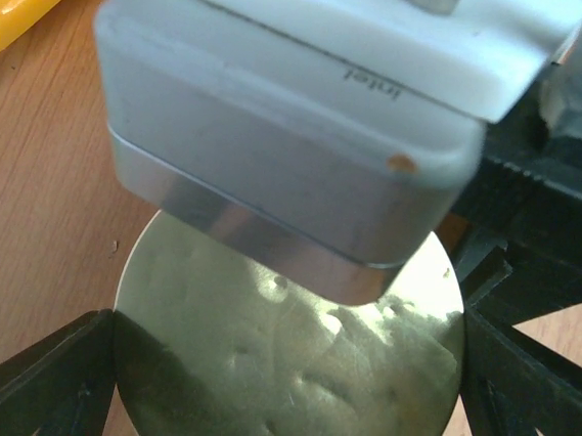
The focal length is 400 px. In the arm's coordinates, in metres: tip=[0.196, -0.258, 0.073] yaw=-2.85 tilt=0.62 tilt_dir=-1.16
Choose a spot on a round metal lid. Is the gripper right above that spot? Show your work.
Round metal lid: pixel (227, 349)
Where the gripper would land: (286, 336)
Gap right in the picture ≈ -0.012 m
Gap up in the picture ≈ -0.002 m
Picture right, in the arm's axes = (cos(yaw), sin(yaw)) = (cos(-2.85), sin(-2.85)) = (-0.958, -0.287)
Picture up, in the arm's axes = (-sin(yaw), cos(yaw)) = (0.287, -0.958)
Move = gap right · picture right + gap up · picture up = -0.012 · (-0.958, -0.287) + (-0.002) · (0.287, -0.958) = (0.011, 0.005) m
New position = tip + move = (0.196, -0.258) + (0.011, 0.005) = (0.207, -0.253) m
Length of the move = √(0.011² + 0.005²) = 0.012 m
Lined up (within 0.02 m)? 0.012 < 0.02, so yes
